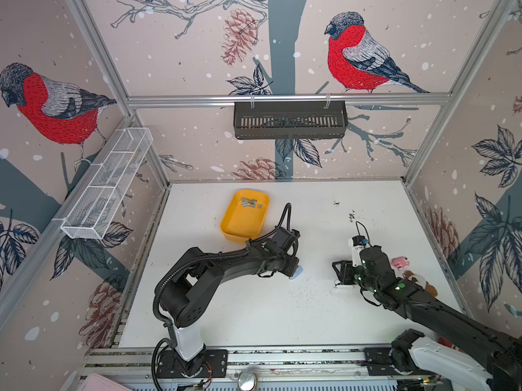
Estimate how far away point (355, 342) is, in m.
0.79
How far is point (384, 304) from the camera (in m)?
0.62
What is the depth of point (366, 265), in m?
0.67
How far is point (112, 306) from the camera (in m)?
0.89
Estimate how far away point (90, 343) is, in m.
0.78
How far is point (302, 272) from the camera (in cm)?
93.2
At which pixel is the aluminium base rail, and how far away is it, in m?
(357, 372), 0.732 m
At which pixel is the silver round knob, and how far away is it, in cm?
(247, 379), 63.0 cm
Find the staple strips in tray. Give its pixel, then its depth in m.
(245, 202), 1.147 m
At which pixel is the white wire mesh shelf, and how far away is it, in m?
(106, 180), 0.801 m
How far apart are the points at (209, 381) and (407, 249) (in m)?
0.81
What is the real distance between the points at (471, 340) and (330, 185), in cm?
85.1
